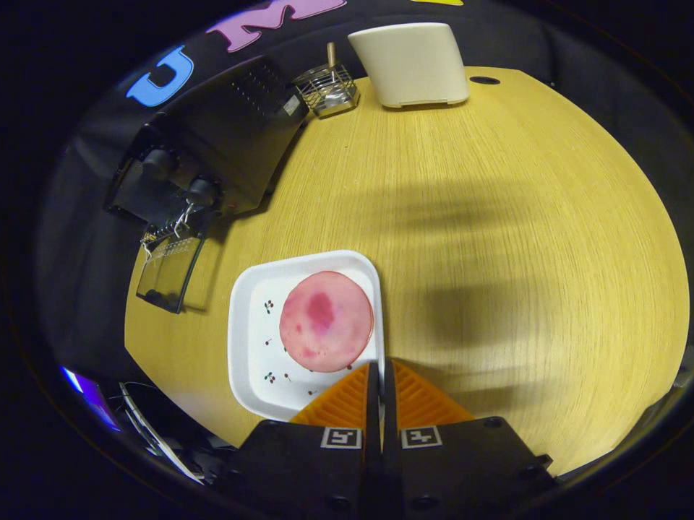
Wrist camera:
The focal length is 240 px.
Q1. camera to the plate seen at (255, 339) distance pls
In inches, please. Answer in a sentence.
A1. The plate seen at (255, 339) is at a depth of 8.2 in.

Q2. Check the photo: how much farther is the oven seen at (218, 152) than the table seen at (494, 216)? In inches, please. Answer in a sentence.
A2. Behind the table seen at (494, 216), at a greater camera distance, sits the oven seen at (218, 152), by 1.4 in.

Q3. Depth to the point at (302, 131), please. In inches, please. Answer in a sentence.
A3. From the lens, the point at (302, 131) is about 13.2 in away.

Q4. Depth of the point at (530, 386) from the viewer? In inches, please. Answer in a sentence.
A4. Relative to the camera, the point at (530, 386) sits at a depth of 3.9 in.

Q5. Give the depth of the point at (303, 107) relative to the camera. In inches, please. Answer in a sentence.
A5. The point at (303, 107) appears at a camera distance of 12.3 in.

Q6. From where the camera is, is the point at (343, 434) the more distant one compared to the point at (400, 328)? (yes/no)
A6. no

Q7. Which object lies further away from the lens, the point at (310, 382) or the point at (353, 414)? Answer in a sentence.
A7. Out of the point at (310, 382) and the point at (353, 414), the one further from the camera is the point at (310, 382).

